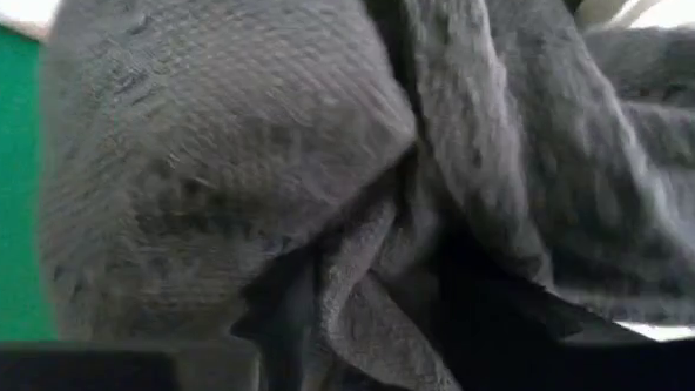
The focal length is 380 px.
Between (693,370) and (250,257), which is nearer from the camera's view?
(693,370)

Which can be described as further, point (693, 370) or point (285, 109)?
point (285, 109)

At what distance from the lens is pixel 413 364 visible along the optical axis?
87 mm

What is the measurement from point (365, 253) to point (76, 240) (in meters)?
0.061

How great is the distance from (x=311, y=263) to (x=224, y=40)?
0.049 metres

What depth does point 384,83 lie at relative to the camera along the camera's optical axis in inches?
2.91

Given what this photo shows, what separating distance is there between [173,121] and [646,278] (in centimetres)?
11.1

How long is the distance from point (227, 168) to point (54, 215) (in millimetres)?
40

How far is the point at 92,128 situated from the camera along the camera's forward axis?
7.6cm

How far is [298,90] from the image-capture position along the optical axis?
2.84 inches

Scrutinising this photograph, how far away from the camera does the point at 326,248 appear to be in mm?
85

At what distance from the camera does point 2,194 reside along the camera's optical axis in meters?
0.123

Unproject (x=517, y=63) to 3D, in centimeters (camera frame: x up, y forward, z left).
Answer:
(2.9, 8.5, -3.8)

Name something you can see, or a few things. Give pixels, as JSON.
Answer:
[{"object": "dark grey towel", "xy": [368, 277]}]

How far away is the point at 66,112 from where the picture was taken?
0.259ft

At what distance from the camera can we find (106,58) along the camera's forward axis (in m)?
0.076

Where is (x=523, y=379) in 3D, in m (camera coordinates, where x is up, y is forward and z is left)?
(-0.035, 0.071, -0.033)
